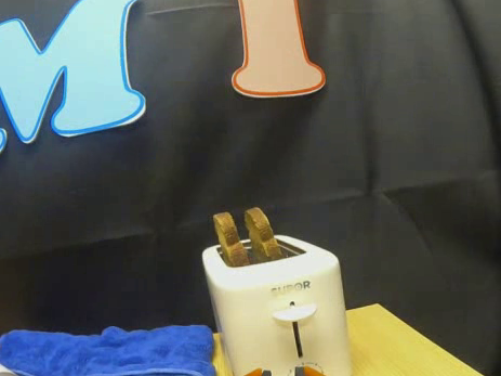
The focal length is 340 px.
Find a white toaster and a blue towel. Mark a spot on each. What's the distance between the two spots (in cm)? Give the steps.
White toaster: at (274, 298), depth ≈ 28.2 cm
Blue towel: at (120, 366), depth ≈ 35.0 cm
Offset in the image plane ≈ 22.3 cm
Depth offset = 35.0 − 28.2 = 6.8 cm
Distance = √(offset in the image plane² + depth offset²) = √(22.3² + 6.8²) = 23.3 cm
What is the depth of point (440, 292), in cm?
52.7
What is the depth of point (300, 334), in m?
0.290
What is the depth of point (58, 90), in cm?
41.2
